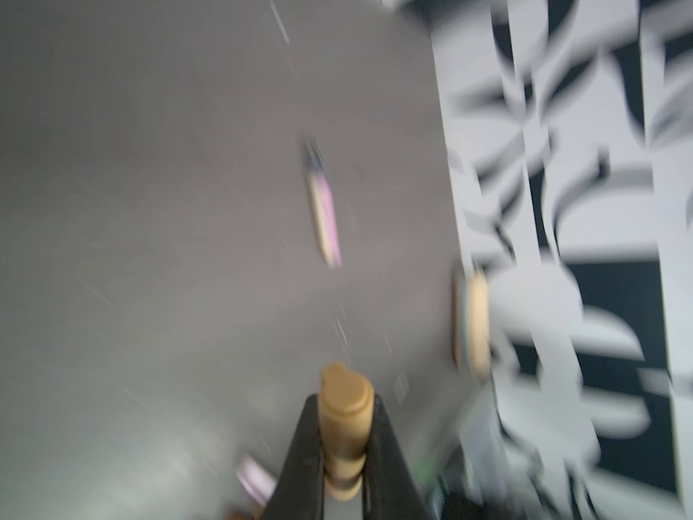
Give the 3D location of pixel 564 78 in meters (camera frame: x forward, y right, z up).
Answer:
(0.496, 0.375, 0.294)

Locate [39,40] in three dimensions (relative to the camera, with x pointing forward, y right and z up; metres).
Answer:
(0.169, -0.187, 0.125)

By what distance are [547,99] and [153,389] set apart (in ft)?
2.25

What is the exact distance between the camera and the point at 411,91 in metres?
0.51

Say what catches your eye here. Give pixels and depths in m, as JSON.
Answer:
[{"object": "tan pen cap", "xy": [344, 395], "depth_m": 0.065}]

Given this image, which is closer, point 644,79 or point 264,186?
point 264,186

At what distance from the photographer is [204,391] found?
9.24 inches

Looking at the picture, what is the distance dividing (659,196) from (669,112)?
11.7 centimetres

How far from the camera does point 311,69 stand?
33.1cm

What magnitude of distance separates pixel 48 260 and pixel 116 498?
149mm

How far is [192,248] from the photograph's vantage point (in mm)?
231

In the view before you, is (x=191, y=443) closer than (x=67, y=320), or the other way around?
(x=67, y=320)

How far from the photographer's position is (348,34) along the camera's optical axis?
1.256 ft

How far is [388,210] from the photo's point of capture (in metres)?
0.44

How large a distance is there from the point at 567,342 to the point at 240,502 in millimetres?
626

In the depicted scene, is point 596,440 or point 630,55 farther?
point 596,440

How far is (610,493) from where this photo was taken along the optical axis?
60.4 cm

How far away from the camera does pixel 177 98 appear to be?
225 millimetres
